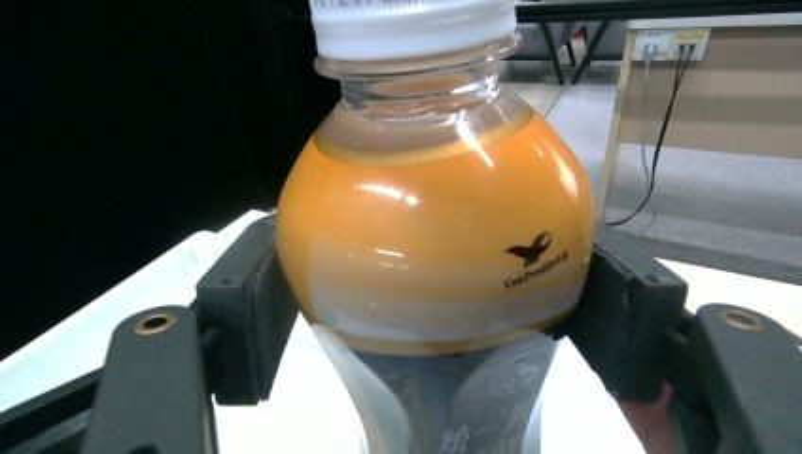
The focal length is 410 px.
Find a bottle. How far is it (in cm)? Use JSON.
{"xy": [435, 212], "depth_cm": 6.3}
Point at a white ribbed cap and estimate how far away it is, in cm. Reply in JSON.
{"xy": [366, 29], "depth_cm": 6.2}
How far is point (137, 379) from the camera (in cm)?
5.5
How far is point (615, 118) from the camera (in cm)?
131.0
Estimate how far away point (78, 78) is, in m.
0.89
